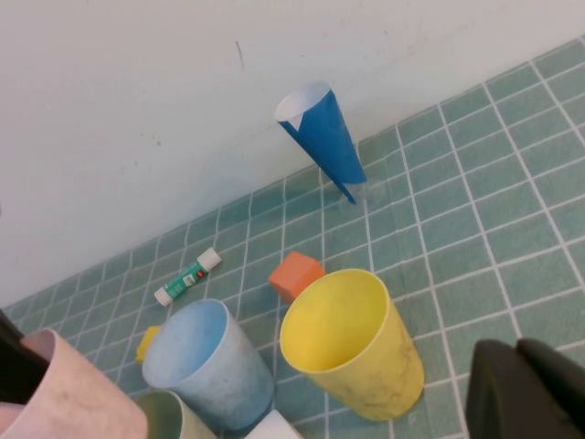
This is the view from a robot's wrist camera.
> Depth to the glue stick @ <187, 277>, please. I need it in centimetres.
51.7 cm.
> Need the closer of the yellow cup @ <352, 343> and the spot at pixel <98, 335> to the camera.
the yellow cup @ <352, 343>
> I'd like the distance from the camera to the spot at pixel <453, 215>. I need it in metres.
About 0.414 m.
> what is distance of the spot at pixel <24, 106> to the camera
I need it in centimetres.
Its depth is about 53.1 cm.
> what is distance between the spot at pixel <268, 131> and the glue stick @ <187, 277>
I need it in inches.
It's about 6.4 in.
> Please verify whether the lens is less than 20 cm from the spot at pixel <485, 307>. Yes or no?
no
